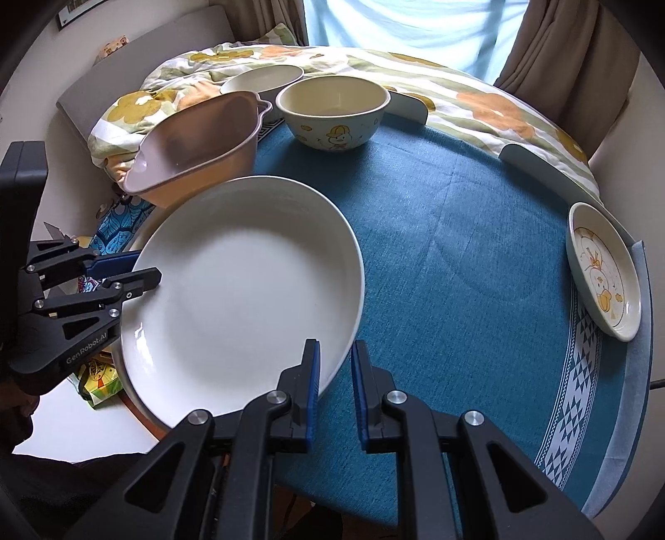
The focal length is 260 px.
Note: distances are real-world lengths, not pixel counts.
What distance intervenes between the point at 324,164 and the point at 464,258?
0.15 metres

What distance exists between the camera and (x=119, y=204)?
8.52 inches

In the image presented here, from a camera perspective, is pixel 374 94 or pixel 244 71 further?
pixel 244 71

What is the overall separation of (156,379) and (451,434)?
0.17 metres

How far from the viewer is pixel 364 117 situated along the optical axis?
18.7 centimetres

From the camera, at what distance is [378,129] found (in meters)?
0.24

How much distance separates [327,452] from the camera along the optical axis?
13.7 cm

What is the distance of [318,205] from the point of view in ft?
0.53

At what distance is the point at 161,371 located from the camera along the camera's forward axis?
0.451 ft

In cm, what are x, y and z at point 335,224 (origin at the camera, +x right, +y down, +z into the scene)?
(0.2, -3.5, 15.6)

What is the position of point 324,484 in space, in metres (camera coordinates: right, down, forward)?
(-0.005, 0.131, 0.128)

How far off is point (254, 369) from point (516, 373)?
18.4 cm

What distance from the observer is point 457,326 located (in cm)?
16.4

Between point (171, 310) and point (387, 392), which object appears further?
point (171, 310)

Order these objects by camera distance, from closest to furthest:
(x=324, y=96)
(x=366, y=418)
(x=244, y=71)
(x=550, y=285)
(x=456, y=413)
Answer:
(x=366, y=418)
(x=456, y=413)
(x=550, y=285)
(x=324, y=96)
(x=244, y=71)

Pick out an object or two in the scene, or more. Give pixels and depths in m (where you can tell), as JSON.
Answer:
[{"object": "flowered quilt", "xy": [478, 100], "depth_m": 0.570}, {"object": "blue tablecloth", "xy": [457, 249], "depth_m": 0.185}, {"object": "white plate", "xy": [245, 316], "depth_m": 0.157}, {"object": "shallow cream bowl", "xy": [262, 79], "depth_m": 0.259}, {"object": "small duck dish", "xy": [603, 274]}]

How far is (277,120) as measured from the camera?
0.27m

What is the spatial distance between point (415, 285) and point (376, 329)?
0.04m
